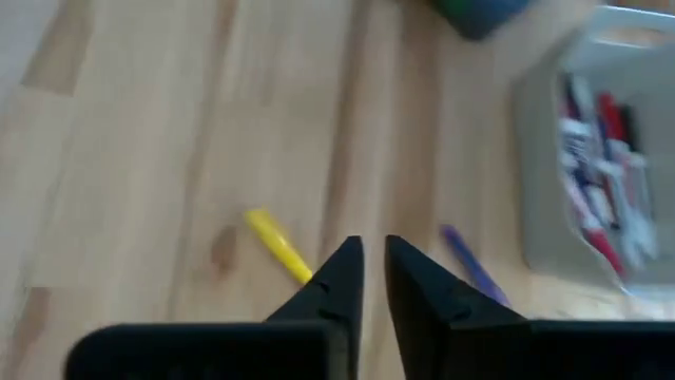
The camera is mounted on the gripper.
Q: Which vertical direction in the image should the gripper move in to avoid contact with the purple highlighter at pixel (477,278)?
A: up
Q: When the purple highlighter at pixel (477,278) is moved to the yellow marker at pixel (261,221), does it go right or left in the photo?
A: left
